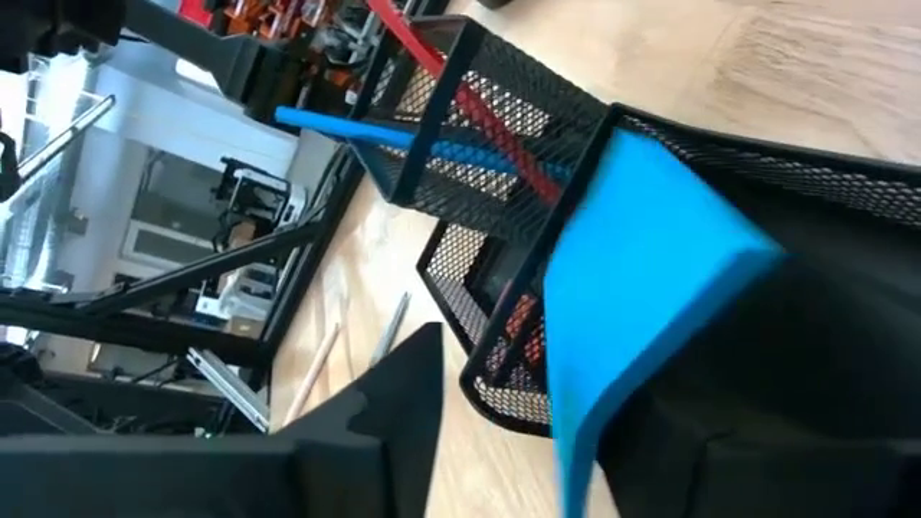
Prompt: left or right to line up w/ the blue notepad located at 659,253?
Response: right

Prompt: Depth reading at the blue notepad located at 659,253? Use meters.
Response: 0.079

